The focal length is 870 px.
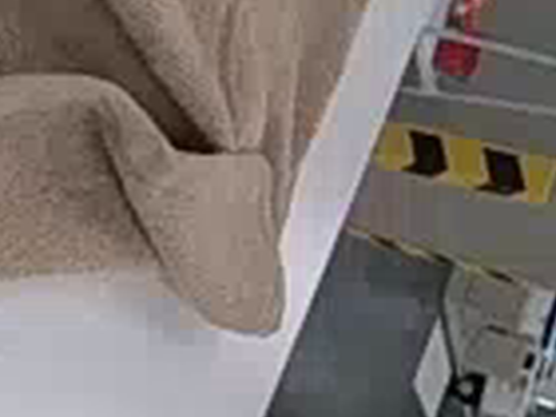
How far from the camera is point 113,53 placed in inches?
11.81

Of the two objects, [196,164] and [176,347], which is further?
[176,347]

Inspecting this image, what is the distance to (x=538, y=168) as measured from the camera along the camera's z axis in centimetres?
223.5

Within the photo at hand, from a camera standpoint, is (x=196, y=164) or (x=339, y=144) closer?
(x=196, y=164)

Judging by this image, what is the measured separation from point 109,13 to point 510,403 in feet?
30.969

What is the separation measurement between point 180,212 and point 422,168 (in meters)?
2.056

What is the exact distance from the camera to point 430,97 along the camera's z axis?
234.6 centimetres

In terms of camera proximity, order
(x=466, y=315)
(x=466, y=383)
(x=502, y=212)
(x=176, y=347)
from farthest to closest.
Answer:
(x=466, y=383), (x=466, y=315), (x=502, y=212), (x=176, y=347)

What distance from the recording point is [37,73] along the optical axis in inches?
10.46

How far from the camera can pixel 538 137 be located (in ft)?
7.470

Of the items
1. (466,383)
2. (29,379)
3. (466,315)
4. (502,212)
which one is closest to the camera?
(29,379)

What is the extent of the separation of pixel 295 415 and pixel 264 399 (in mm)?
3478

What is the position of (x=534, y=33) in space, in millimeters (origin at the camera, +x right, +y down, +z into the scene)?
(644, -452, 2409)

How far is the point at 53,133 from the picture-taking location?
263mm

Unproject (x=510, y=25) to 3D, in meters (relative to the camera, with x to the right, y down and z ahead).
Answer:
(0.592, -0.480, 2.436)

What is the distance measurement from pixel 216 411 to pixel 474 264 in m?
2.527

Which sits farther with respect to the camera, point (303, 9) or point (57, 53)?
point (303, 9)

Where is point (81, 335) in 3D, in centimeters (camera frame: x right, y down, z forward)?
(-8.0, 5.1, 34.0)

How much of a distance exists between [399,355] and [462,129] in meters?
3.702

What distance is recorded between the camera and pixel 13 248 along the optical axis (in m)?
0.264

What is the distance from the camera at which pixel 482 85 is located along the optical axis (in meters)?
2.346

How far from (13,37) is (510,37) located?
2306mm

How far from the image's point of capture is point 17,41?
254 mm
